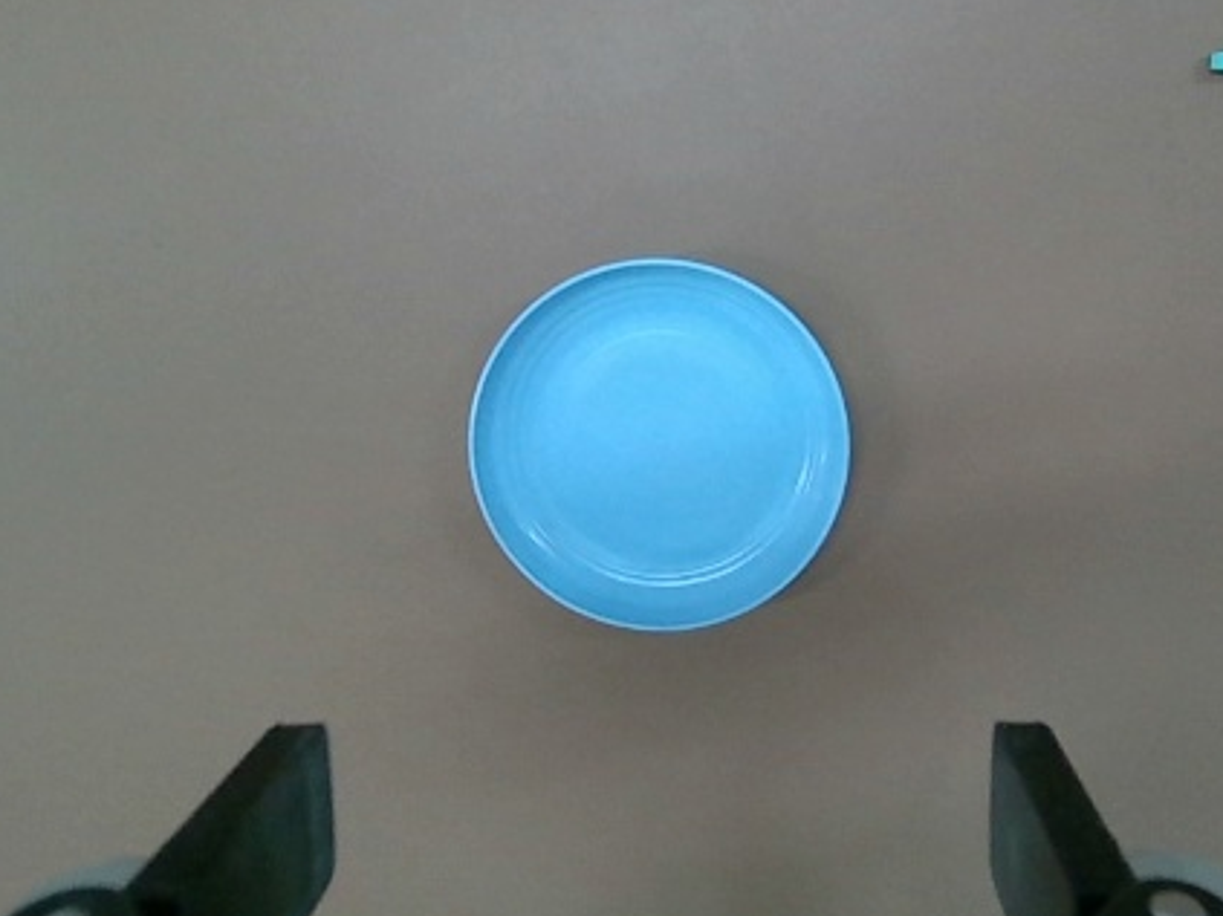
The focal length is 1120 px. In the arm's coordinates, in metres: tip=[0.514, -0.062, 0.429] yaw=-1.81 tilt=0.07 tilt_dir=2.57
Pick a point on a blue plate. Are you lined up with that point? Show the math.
Blue plate: at (657, 420)
Spot straight below the gripper: (734, 315)
Offset right in the image ≈ -0.042 m
Offset up in the image ≈ -0.056 m
Image right, in the arm's axes = (cos(yaw), sin(yaw)) = (cos(-1.81), sin(-1.81)) = (-0.237, -0.972)
Image up, in the arm's axes = (-sin(yaw), cos(yaw)) = (0.972, -0.237)
Move = offset right · image right + offset up · image up = -0.042 · (-0.237, -0.972) + (-0.056) · (0.972, -0.237) = (-0.044, 0.054) m
Goal = tip + move = (0.514, -0.062) + (-0.044, 0.054) = (0.470, -0.008) m
Length of the move = √((-0.044)² + 0.054²) = 0.070 m
Lined up (within 0.02 m)? 0.070 ≥ 0.02, so no
